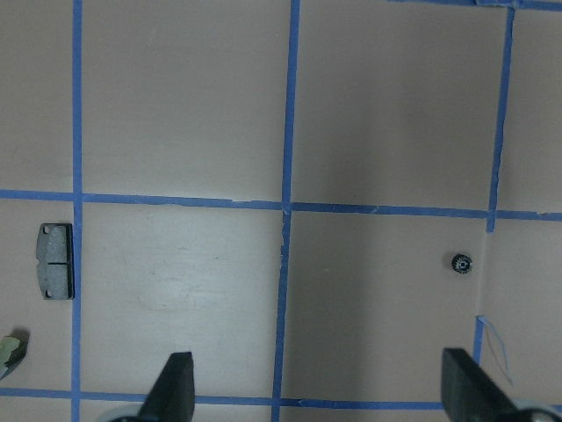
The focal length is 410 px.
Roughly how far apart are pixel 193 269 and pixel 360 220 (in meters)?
0.204

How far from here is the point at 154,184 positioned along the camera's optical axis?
1.533 ft

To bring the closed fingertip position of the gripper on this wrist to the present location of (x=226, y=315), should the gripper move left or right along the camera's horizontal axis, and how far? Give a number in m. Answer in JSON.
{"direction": "left", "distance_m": 0.079}

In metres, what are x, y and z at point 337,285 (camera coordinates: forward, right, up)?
(0.483, 0.064, -0.086)

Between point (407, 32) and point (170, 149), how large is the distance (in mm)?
299

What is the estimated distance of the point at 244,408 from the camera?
0.494 metres

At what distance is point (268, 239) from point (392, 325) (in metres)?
0.182

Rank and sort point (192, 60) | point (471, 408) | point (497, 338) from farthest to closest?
point (497, 338)
point (192, 60)
point (471, 408)

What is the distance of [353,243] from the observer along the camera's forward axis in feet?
1.572

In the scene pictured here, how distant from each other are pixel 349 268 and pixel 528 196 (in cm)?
22.7

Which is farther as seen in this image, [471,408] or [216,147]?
[216,147]

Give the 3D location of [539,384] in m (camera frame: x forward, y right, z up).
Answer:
(0.501, 0.317, -0.212)

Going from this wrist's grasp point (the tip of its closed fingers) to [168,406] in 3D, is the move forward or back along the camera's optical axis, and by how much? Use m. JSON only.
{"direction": "back", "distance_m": 0.045}

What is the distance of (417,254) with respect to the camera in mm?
482

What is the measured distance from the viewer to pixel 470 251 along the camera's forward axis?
48.3cm

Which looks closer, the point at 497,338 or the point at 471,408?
the point at 471,408

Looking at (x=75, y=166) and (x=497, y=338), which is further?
(x=497, y=338)

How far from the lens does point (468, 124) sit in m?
0.469

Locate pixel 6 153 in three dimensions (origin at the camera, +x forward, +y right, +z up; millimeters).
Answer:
(460, -314, 67)

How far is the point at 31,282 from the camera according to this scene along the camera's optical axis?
47.4 centimetres

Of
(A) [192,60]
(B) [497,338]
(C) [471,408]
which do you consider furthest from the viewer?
(B) [497,338]

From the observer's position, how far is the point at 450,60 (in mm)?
462

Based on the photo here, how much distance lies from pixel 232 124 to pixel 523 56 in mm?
342

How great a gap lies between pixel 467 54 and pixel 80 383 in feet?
1.951

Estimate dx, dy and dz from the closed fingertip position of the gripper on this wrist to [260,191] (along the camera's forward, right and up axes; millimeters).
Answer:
(311, -39, 82)

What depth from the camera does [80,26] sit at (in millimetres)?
450

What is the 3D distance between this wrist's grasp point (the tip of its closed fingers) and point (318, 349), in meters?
0.348
